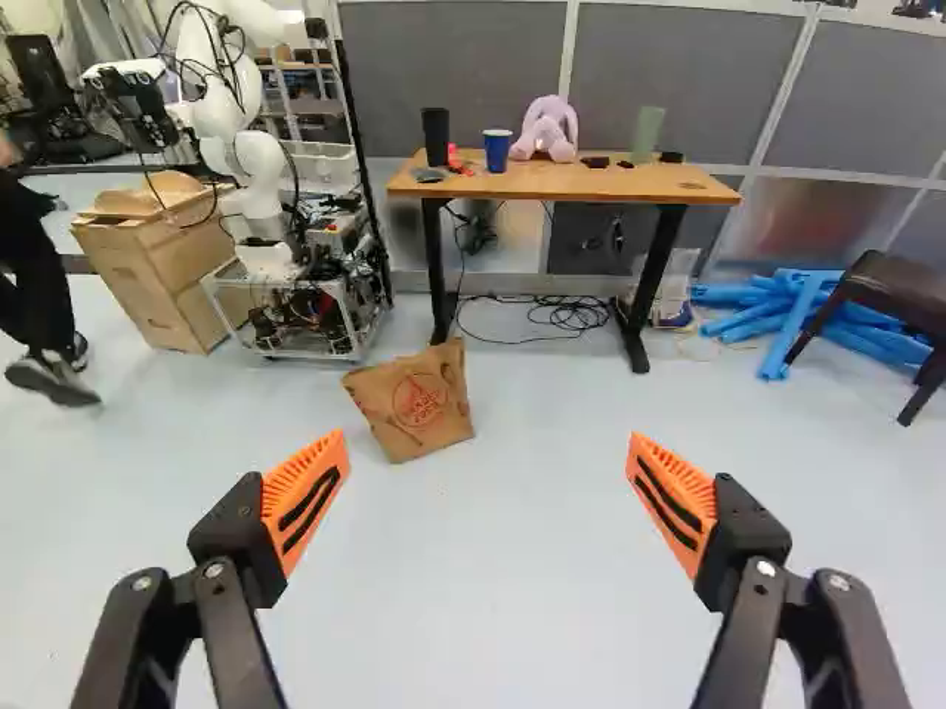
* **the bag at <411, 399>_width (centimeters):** 30.3
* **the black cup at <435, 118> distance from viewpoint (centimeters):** 111.1
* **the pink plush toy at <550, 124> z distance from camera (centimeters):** 122.5
